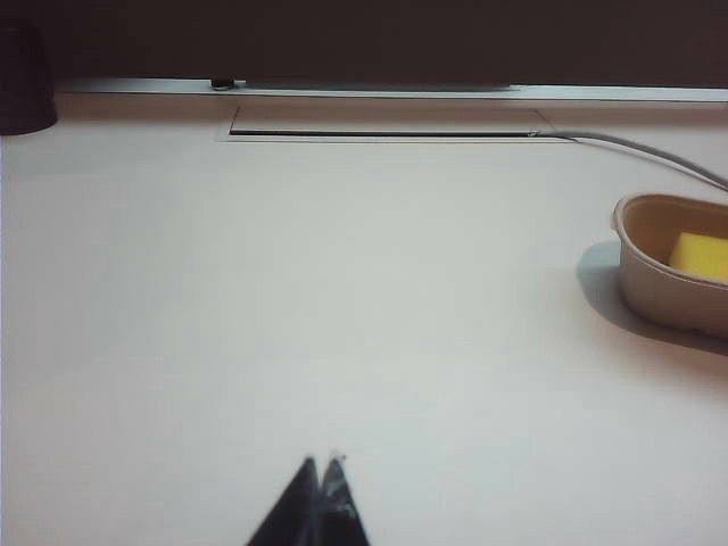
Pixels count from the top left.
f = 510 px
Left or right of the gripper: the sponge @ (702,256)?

right

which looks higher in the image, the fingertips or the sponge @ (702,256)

the sponge @ (702,256)

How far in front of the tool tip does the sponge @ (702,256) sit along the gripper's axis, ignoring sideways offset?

9.0 inches

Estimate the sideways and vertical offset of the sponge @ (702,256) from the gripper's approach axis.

right 8.4 inches, down 2.7 inches

